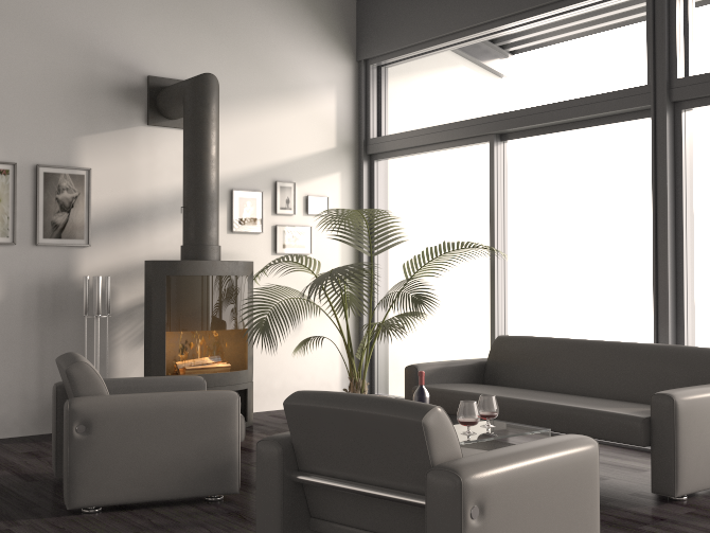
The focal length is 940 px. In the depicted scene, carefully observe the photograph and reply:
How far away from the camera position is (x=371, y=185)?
8.44 meters

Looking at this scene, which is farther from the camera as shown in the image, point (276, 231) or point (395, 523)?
point (276, 231)

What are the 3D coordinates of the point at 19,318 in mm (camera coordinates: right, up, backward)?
(-2360, -365, -6708)

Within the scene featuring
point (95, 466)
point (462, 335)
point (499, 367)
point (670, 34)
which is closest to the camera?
point (95, 466)

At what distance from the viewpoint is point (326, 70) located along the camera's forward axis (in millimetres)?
8294

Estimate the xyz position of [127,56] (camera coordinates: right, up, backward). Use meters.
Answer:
(-1.73, 1.60, -7.20)

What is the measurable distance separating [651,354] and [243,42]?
4.26m

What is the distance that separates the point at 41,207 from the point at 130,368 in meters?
1.37

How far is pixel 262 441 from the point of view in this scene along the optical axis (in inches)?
134

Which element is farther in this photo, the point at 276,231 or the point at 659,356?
the point at 276,231

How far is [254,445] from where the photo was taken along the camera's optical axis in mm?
6273

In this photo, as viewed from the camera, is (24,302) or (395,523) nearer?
(395,523)

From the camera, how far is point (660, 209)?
589 centimetres

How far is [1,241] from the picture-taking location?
261 inches

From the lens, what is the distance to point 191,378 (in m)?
5.46

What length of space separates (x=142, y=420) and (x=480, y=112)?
583cm

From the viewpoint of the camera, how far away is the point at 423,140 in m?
7.78

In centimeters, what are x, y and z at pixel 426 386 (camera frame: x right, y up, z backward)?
(46, -77, -602)

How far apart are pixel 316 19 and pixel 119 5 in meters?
1.81

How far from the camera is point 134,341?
7.21 m

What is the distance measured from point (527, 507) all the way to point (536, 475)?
0.11 metres

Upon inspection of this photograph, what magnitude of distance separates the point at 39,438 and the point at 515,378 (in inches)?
130

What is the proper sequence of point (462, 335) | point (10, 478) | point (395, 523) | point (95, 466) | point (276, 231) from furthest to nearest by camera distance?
point (462, 335) > point (276, 231) > point (10, 478) > point (95, 466) > point (395, 523)
